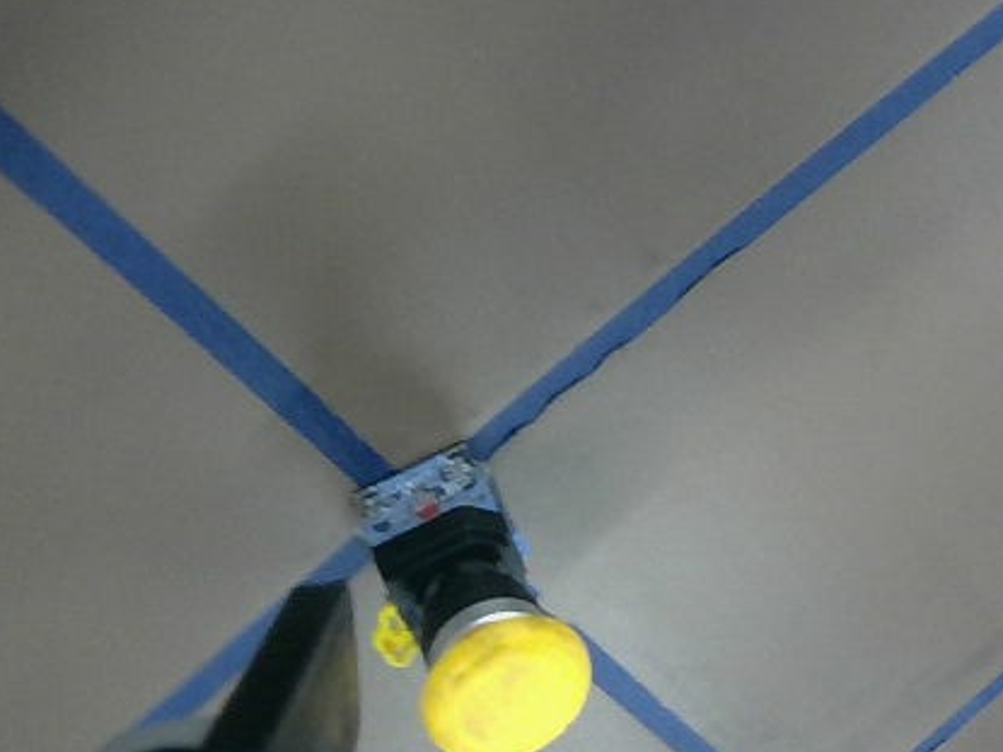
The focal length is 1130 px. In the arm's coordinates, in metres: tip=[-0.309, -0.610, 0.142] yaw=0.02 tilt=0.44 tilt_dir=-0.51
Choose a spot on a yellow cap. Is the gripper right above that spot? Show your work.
Yellow cap: at (506, 690)
Where the gripper would land: (453, 273)
Offset right in the image ~ -0.012 m, after correcting for the viewing angle (in raw pixels, the point is right of the landing spot)
Offset up in the image ~ -0.066 m
Image right, in the arm's axes = (cos(yaw), sin(yaw)) = (cos(0.02), sin(0.02)) = (1.000, 0.020)
Image up, in the arm's axes = (-sin(yaw), cos(yaw)) = (-0.020, 1.000)
Move = offset right * image right + offset up * image up = -0.012 * (1.000, 0.020) + (-0.066) * (-0.020, 1.000) = (-0.011, -0.066) m
Goal = tip + move = (-0.309, -0.610) + (-0.011, -0.066) = (-0.320, -0.676) m
Distance to move = sqrt((-0.011)**2 + (-0.066)**2) = 0.067 m
Lined up (within 0.02 m)? 0.067 >= 0.02, so no
